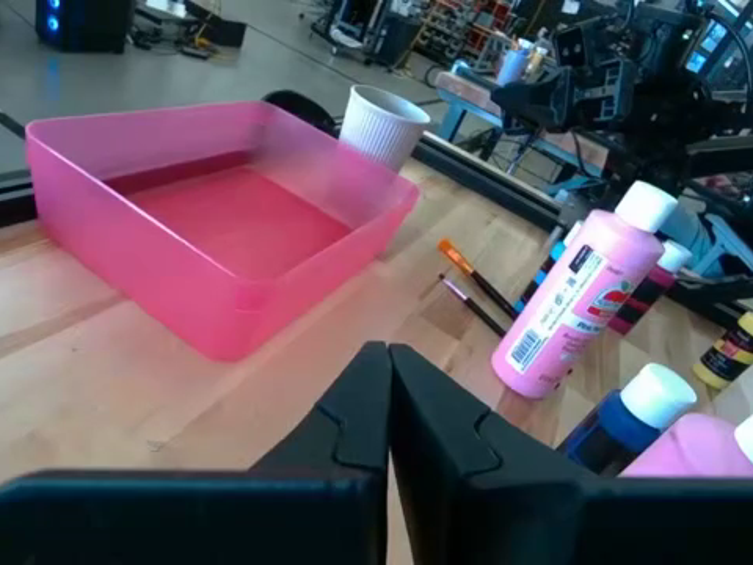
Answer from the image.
Q: Counting everything to the gripper's right as seen by the camera, is the tiny blue bottle at (640, 408) one of the things counted?
A: Yes.
Q: Turning the picture 90 degrees anticlockwise into portrait, which half would hold the tiny blue bottle at (640, 408), the bottom or top?
A: Top.
Q: If the robot turns its camera a little to the right, does the pink bottle at (612, 253) move toward the middle of the view?
A: Yes.
